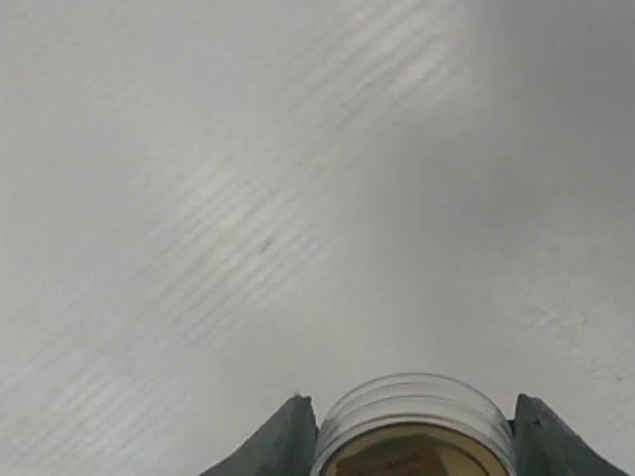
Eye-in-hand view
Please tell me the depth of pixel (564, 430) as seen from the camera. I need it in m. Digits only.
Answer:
0.113
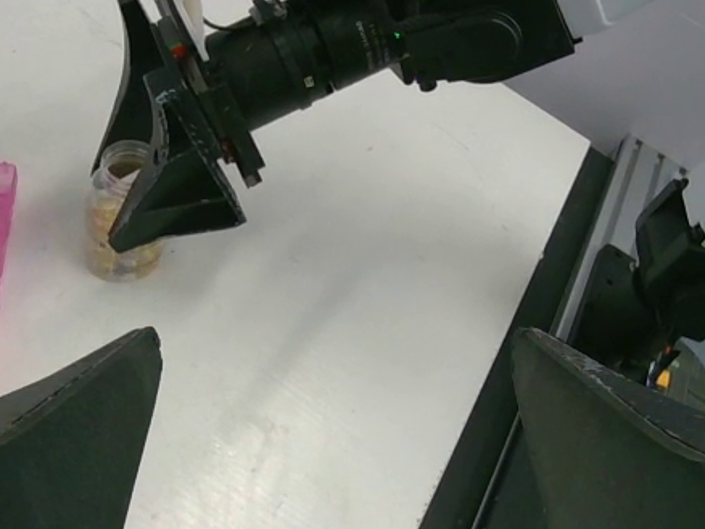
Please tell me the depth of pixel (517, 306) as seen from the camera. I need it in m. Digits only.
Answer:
0.525
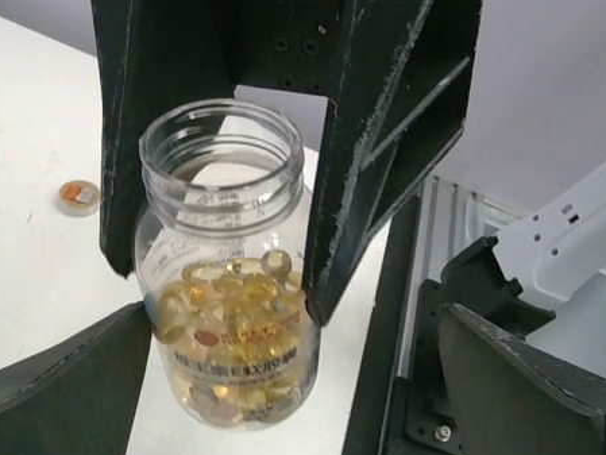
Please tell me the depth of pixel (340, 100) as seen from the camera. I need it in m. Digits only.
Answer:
0.112
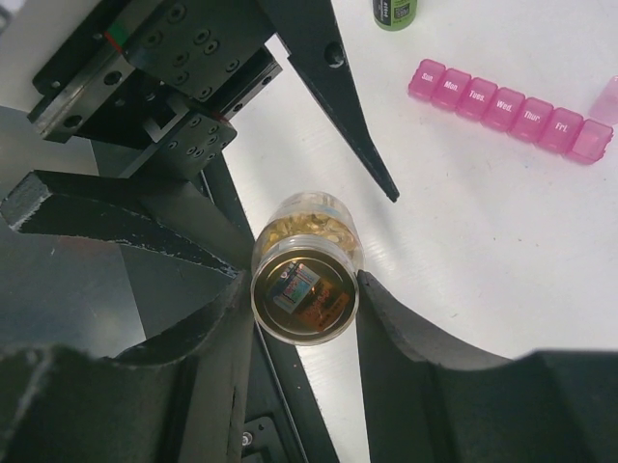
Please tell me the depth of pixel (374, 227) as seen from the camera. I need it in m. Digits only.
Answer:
0.412
